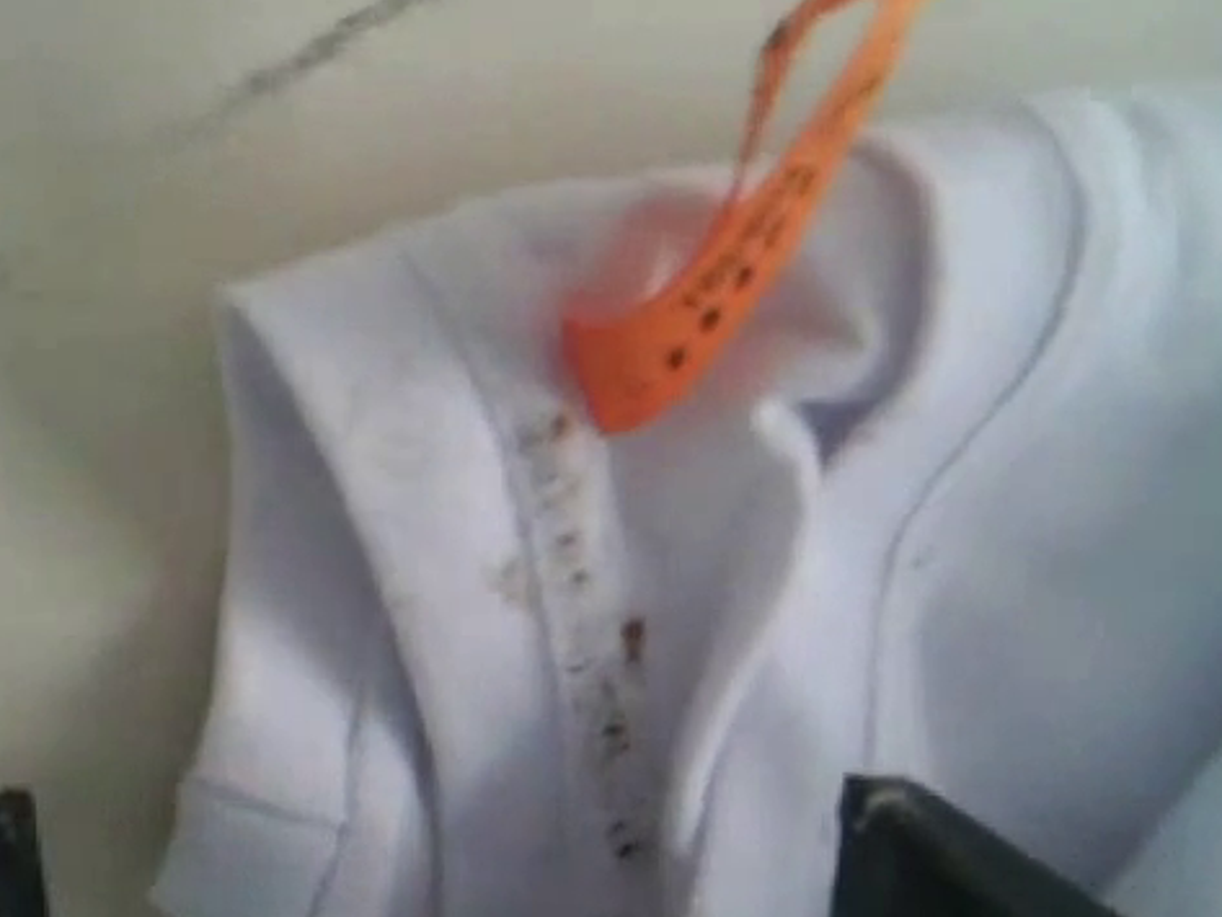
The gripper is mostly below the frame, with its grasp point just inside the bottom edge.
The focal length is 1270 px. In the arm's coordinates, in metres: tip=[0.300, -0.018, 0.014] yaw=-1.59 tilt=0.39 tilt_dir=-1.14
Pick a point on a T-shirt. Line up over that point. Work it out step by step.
T-shirt: pixel (455, 833)
Going straight down, the gripper lands at: (389, 816)
Gap right in the picture ≈ 0.007 m
Gap up in the picture ≈ -0.001 m
Picture right, in the arm's axes = (cos(yaw), sin(yaw)) = (cos(-1.59), sin(-1.59)) = (-0.019, -1.000)
Picture up, in the arm's axes = (-sin(yaw), cos(yaw)) = (1.000, -0.019)
Move = gap right × picture right + gap up × picture up = 0.007 × (-0.019, -1.000) + (-0.001) × (1.000, -0.019) = (-0.001, -0.007) m
Goal = tip + move = (0.300, -0.018) + (-0.001, -0.007) = (0.299, -0.025) m
Distance to move = √((-0.001)² + (-0.007)²) = 0.007 m
Lined up already (within 0.02 m)? 0.007 < 0.02, so yes
